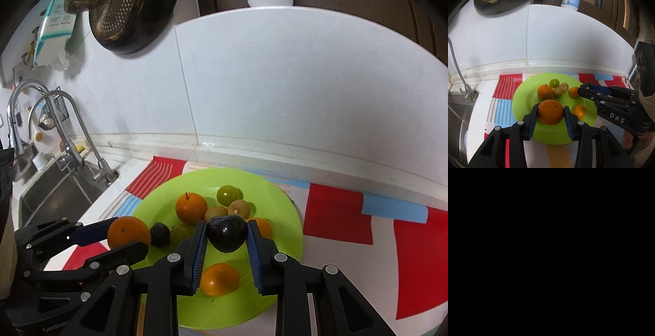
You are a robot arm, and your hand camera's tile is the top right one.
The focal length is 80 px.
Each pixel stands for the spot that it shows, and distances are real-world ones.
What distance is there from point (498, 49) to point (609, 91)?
1.066ft

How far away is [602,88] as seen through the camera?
14.0 cm

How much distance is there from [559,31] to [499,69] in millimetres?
232

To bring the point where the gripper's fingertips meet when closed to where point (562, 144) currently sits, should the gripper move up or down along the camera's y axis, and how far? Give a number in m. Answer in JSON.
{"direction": "down", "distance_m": 0.084}

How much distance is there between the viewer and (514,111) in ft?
0.514

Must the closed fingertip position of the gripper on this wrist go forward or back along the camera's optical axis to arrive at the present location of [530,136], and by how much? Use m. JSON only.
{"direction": "back", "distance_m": 0.062}

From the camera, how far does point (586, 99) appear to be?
212 millimetres

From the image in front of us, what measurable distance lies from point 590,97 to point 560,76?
0.159 meters

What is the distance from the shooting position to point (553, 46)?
231 mm

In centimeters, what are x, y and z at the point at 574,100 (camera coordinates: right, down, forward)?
(6.6, 3.7, 21.6)

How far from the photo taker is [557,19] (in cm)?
16.7

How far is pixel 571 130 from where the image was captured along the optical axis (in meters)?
0.073

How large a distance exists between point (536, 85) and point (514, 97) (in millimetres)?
78

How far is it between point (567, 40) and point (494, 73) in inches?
11.00

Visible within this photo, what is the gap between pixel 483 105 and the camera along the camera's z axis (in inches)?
6.60

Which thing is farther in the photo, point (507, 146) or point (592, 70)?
point (592, 70)

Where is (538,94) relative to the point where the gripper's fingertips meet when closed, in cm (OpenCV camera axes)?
(-3.0, -1.9, 6.4)

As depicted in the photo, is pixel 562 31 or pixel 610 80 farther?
pixel 610 80

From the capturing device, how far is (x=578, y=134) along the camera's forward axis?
66 mm

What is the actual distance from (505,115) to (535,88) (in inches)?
4.41

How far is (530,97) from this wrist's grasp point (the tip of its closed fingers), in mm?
90

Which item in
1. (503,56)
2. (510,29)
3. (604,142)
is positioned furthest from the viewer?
(503,56)

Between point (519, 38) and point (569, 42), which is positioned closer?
point (519, 38)

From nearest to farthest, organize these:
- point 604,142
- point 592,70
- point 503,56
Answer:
point 604,142 < point 503,56 < point 592,70

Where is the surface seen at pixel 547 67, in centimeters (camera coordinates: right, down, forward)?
(-1.1, -6.8, 26.8)

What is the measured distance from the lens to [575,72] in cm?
29.9

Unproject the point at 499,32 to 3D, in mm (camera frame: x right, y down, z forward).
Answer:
(-153, -164, 158)
